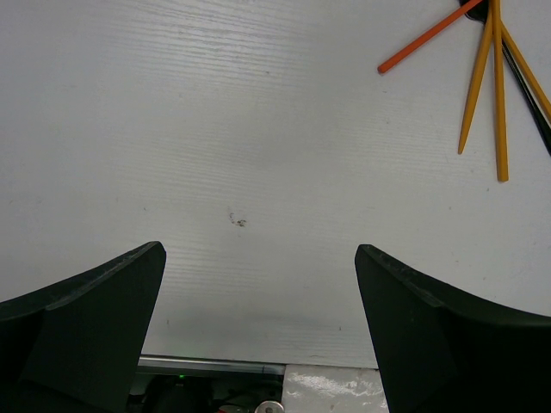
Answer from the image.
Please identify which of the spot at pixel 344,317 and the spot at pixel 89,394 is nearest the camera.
spot at pixel 89,394
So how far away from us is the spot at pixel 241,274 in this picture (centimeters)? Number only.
30.8
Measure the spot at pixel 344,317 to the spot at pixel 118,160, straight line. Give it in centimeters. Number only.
25.0
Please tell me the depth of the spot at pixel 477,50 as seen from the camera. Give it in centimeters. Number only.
28.7
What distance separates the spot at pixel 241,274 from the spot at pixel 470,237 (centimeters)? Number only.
22.0
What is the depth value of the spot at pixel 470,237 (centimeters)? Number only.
31.8
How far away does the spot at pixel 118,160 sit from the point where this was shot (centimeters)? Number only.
28.1
